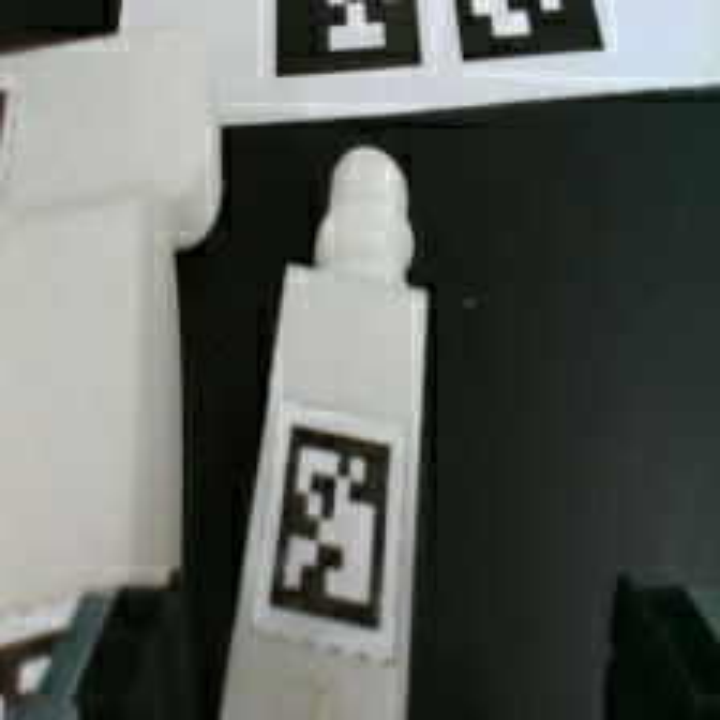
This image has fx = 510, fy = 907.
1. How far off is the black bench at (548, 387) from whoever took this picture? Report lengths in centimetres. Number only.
13.6
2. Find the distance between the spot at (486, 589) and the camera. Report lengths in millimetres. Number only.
120
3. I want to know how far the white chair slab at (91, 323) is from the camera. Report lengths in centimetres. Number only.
11.0
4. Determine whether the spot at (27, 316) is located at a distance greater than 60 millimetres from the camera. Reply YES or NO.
YES
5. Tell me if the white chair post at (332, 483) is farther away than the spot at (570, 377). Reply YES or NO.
NO
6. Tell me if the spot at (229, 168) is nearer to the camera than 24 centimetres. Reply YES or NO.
YES
